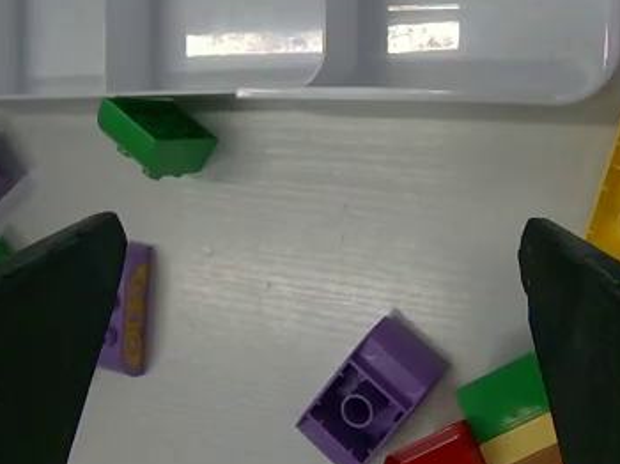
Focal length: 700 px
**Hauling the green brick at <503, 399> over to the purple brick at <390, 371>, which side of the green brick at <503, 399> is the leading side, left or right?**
left

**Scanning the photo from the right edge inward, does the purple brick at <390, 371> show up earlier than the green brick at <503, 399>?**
no

